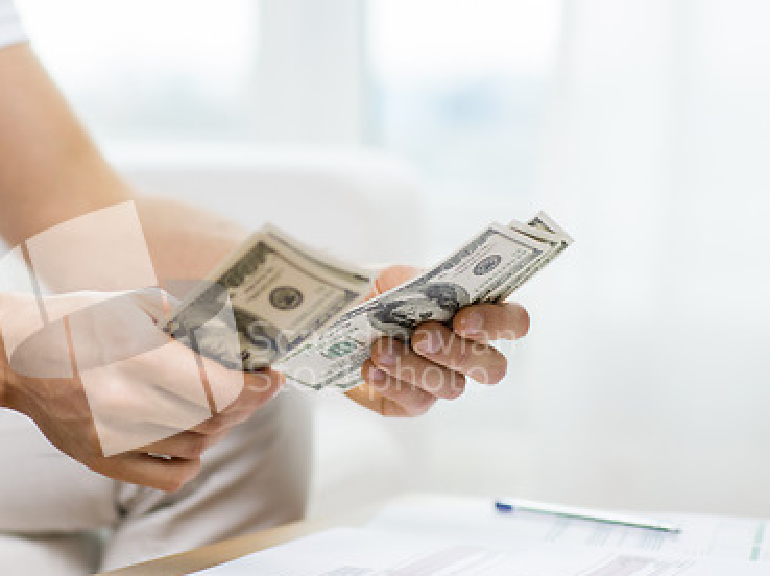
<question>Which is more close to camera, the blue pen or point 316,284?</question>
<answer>Point 316,284</answer>
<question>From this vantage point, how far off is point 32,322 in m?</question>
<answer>1.3 m</answer>
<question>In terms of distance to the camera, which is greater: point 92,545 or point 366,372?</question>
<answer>Point 92,545</answer>
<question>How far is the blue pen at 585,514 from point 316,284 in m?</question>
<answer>0.3 m</answer>
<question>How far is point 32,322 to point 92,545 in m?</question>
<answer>0.4 m</answer>
